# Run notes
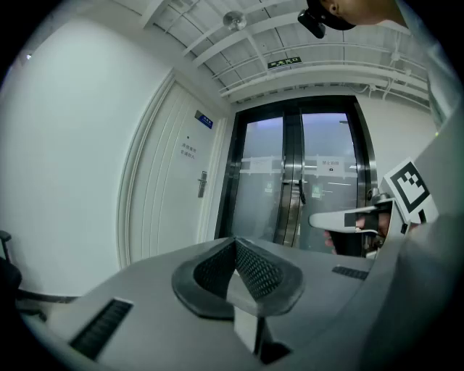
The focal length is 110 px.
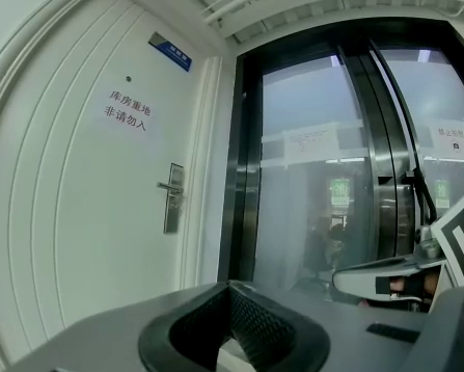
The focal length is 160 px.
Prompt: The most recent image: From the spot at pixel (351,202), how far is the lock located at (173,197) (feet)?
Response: 2.9 feet.

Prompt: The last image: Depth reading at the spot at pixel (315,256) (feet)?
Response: 2.4 feet.

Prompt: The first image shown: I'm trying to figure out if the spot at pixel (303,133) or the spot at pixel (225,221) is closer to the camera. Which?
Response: The spot at pixel (303,133).

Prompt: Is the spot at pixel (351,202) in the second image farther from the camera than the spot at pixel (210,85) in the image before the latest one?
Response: No.

